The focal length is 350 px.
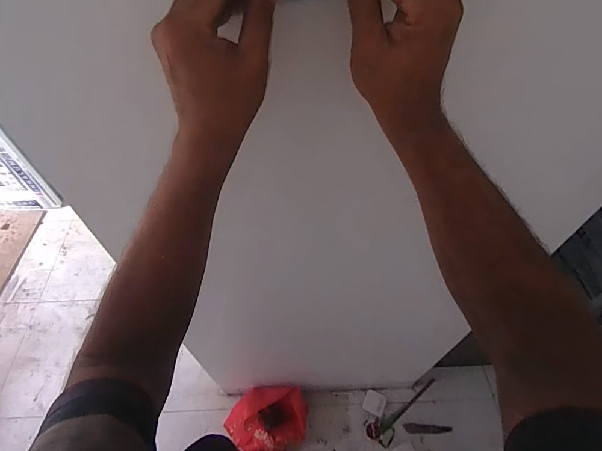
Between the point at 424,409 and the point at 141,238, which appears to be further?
the point at 424,409

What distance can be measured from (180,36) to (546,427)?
13.16 inches

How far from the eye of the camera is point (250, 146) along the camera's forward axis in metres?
1.148

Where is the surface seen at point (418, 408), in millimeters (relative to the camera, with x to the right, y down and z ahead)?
(453, 704, 1376)

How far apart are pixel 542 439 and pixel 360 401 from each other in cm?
127.8

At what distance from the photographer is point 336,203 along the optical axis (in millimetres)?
1239

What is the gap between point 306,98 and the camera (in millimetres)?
1134

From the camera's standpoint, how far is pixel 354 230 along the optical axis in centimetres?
126.6

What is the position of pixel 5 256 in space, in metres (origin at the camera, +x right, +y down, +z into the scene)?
(-1.575, 0.165, 1.832)

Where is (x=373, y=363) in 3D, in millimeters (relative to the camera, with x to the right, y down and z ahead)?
(278, 532, 1370)

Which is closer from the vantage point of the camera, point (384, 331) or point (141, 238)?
point (141, 238)

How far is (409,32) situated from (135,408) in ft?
1.109

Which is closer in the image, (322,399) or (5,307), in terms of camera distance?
(322,399)

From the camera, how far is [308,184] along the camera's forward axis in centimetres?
122.5

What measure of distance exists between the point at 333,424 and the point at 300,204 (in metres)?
0.850

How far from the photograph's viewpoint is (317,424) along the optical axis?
1351 millimetres

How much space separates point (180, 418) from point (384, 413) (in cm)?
76.2

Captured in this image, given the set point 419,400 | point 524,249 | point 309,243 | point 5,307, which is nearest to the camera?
point 524,249

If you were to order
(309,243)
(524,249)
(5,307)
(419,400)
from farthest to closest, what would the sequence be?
(5,307), (419,400), (309,243), (524,249)

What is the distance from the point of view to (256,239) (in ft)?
4.057

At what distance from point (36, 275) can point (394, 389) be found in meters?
1.821

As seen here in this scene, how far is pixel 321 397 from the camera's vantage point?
1386 millimetres

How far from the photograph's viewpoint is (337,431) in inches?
52.74
